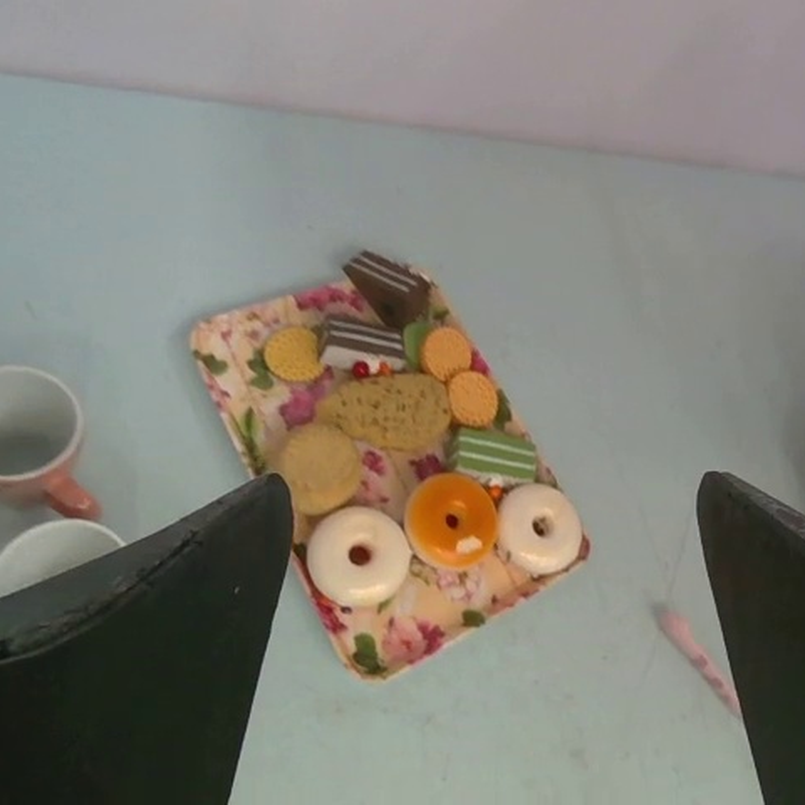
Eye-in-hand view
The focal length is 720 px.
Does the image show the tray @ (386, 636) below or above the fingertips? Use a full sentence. In the image, the tray @ (386, 636) is below the fingertips.
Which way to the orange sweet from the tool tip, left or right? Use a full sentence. For alignment with the orange sweet, the direction of travel is left.
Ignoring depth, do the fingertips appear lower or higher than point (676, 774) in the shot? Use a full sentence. In the shot, the fingertips appear higher than point (676, 774).
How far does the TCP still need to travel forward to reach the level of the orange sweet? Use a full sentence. Projected onto the approach axis, the distance from the fingertips to the orange sweet comes to 19.0 cm.
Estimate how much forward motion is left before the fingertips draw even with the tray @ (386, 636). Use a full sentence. Along where the gripper points, the separation between its tips and the tray @ (386, 636) is 11.1 cm.
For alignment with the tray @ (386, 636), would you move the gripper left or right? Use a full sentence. Relative to the end effector, the tray @ (386, 636) falls on the left.
